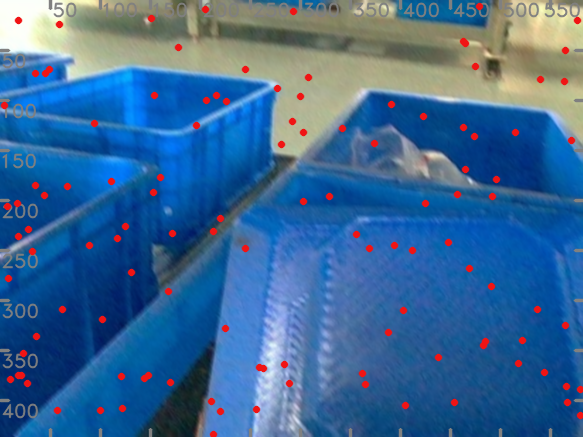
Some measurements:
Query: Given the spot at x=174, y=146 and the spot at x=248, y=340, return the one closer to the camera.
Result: spot at x=248, y=340
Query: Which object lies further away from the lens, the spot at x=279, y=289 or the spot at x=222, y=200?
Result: spot at x=222, y=200
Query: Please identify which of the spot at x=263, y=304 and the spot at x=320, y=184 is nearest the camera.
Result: spot at x=263, y=304
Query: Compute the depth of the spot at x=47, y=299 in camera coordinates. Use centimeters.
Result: 47.2
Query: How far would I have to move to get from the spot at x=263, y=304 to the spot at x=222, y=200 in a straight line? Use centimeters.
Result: 83.5
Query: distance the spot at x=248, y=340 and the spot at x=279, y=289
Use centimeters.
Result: 0.7
